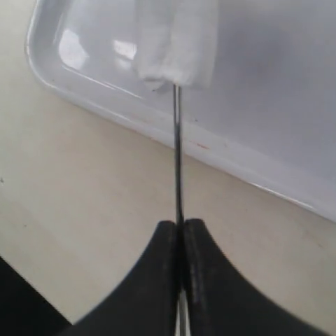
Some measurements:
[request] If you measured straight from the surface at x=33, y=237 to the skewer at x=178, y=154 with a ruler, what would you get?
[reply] ~12.8 cm
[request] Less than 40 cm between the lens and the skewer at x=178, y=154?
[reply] yes
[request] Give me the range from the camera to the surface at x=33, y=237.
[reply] ~25.7 cm
